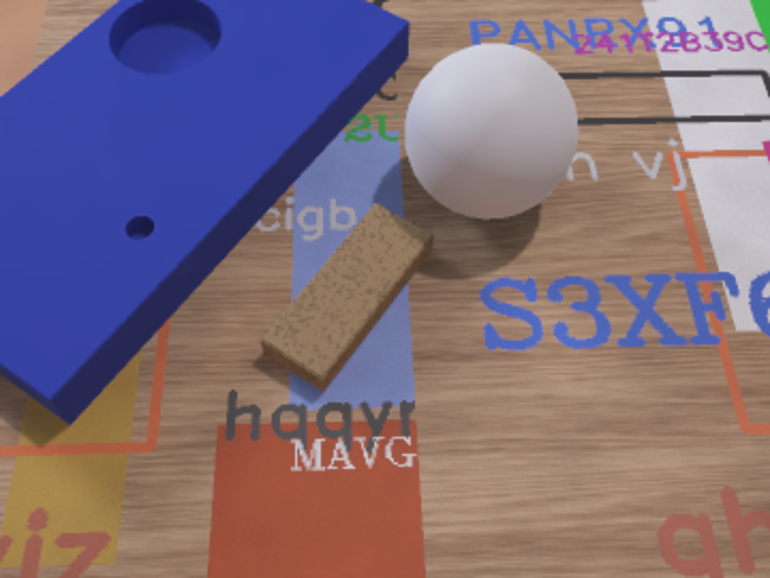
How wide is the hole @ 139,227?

about 0.4 inches

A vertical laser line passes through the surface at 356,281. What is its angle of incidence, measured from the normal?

about 0°

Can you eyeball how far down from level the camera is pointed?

about 59°

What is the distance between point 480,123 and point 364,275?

about 2.4 inches

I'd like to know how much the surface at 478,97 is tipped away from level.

about 24°

